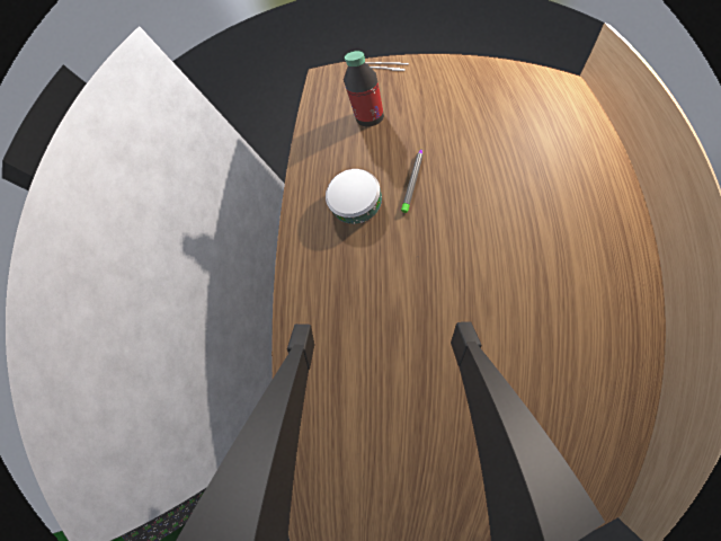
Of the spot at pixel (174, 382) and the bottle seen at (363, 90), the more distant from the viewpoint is the spot at pixel (174, 382).
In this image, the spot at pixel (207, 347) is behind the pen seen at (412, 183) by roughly 0.248 metres.
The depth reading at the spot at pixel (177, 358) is 0.502 metres.
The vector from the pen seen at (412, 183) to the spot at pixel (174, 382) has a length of 0.708 metres.
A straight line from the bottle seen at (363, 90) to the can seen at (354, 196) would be 0.185 metres long.
